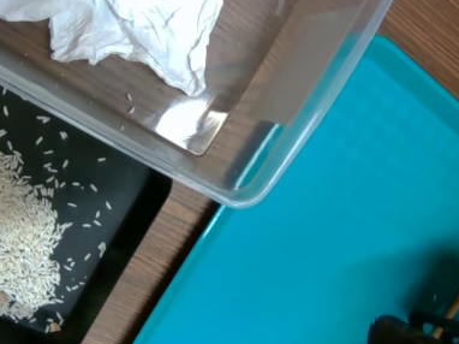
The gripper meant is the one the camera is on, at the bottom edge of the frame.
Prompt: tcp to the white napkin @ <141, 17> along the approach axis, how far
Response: Roughly 21.7 centimeters.

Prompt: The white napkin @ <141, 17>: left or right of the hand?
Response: Going by the photo, left.

